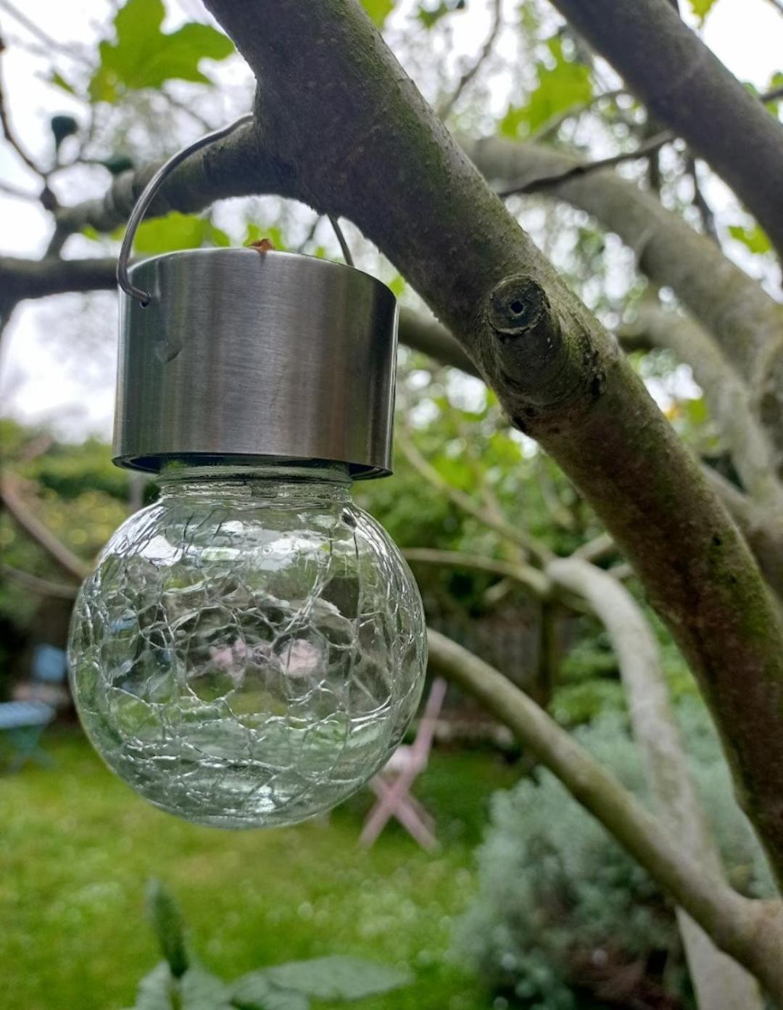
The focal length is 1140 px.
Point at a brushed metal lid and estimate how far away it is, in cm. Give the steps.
Position in the image: (255, 362)
Opposite edges: (120, 360), (394, 366)
Size in the image = sqrt((394 - 120)^2 + (366 - 360)^2) = 274 px
Physical size: about 6.4 cm
Depth = focal length * physical size / size in the image = 1140 * 6.4 / 274 = 26.6 cm
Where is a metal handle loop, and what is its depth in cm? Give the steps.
Position in the image: (151, 195)
Opposite edges: (117, 282), (249, 112)
Size in the image = sqrt((249 - 117)^2 + (282 - 112)^2) = 215 px
Physical size: about 5.0 cm
Depth = focal length * physical size / size in the image = 1140 * 5.0 / 215 = 26.5 cm
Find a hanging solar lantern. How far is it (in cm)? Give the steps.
Position in the image: (251, 540)
Opposite edges: (221, 131), (246, 823)
Size in the image = sqrt((246 - 221)^2 + (823 - 131)^2) = 692 px
Physical size: about 16.3 cm
Depth = focal length * physical size / size in the image = 1140 * 16.3 / 692 = 26.9 cm
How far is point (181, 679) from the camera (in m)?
0.266
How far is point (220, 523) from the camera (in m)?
0.272
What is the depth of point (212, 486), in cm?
28.0
